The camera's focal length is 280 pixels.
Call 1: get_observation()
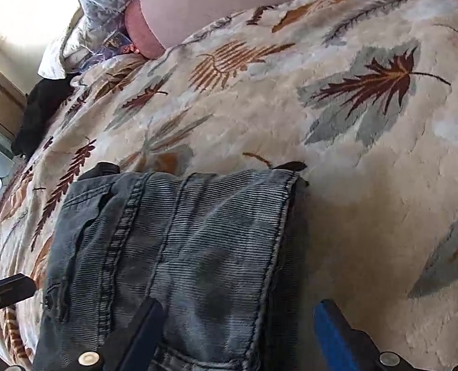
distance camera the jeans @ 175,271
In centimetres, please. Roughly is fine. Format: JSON {"estimate_cm": 14}
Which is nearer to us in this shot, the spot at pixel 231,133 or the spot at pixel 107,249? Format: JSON {"estimate": "spot at pixel 107,249"}
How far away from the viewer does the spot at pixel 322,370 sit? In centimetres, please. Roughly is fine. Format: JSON {"estimate_cm": 12}
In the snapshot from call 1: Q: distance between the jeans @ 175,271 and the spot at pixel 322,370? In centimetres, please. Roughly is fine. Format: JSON {"estimate_cm": 9}
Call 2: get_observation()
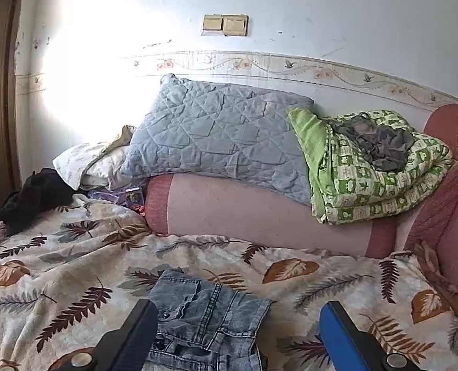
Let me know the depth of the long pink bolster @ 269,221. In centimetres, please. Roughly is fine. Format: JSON {"estimate_cm": 80}
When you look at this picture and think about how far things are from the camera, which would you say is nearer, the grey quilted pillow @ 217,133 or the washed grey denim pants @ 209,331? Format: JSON {"estimate": "washed grey denim pants"}
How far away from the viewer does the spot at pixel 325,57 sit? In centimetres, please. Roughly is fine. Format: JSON {"estimate_cm": 93}
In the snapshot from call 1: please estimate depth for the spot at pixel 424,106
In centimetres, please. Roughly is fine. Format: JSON {"estimate_cm": 18}
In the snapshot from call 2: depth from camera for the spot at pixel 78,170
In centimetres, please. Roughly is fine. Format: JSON {"estimate_cm": 86}
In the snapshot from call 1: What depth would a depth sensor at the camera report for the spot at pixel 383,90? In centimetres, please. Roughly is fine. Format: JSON {"estimate_cm": 21}
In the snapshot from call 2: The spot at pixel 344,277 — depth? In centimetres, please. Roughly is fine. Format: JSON {"estimate_cm": 65}
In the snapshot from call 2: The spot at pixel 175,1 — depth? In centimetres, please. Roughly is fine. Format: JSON {"estimate_cm": 95}
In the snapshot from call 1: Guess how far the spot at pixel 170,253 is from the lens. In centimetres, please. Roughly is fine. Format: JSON {"estimate_cm": 15}
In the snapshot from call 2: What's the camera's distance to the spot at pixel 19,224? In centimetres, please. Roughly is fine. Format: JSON {"estimate_cm": 73}
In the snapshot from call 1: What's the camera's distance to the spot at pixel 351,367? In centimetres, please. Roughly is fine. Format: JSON {"estimate_cm": 6}
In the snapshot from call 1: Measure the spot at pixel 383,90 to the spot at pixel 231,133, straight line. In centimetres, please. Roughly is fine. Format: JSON {"estimate_cm": 15}
